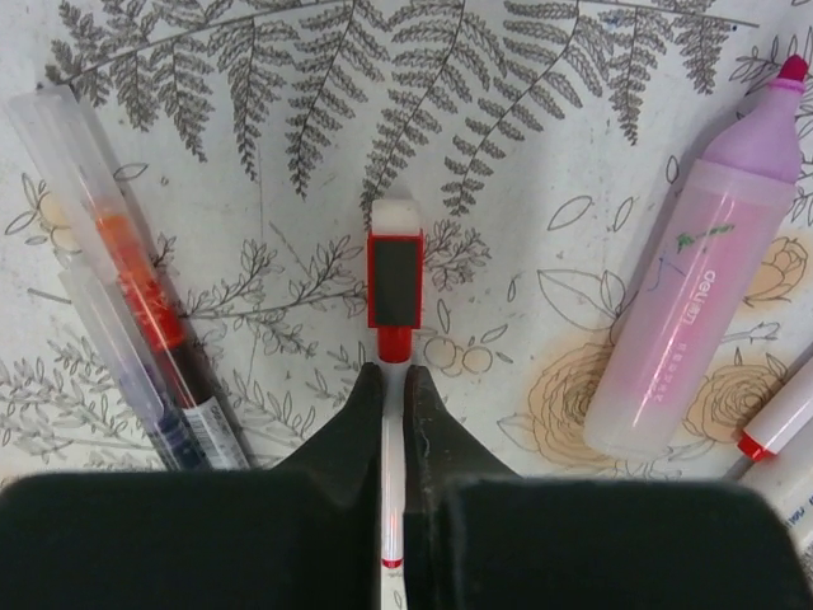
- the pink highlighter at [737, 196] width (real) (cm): 2.3
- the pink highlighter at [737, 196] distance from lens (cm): 12.1
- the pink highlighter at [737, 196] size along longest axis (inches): 4.0
